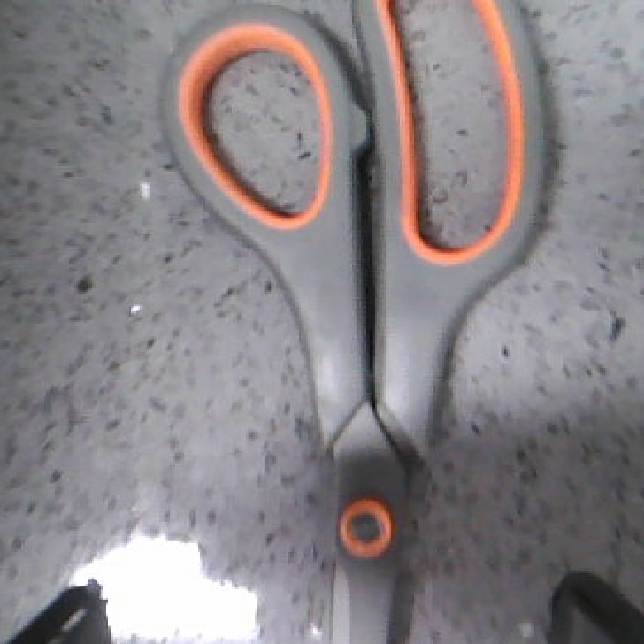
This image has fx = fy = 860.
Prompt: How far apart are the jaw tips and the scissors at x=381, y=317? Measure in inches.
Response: 3.1 inches

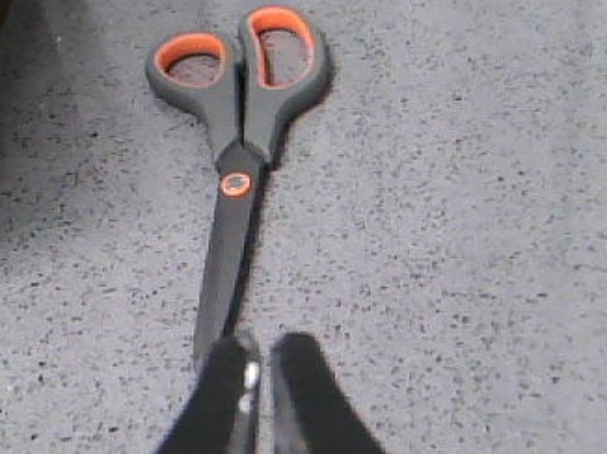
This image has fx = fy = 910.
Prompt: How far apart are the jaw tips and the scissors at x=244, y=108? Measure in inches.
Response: 10.1 inches

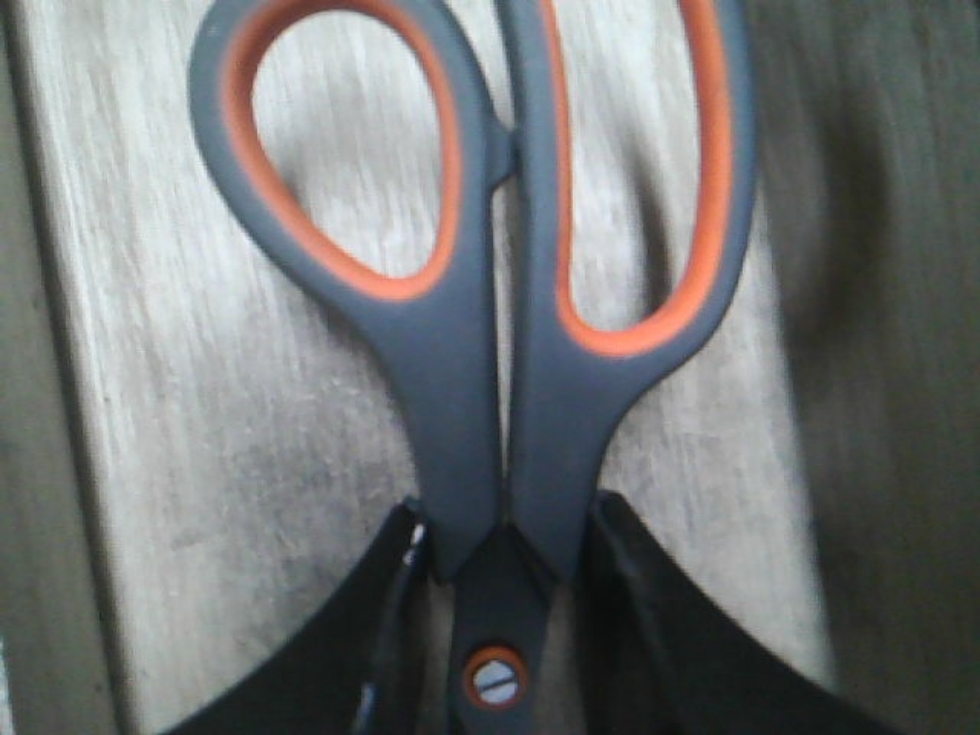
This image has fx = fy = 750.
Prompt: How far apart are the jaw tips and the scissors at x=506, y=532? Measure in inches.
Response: 0.3 inches

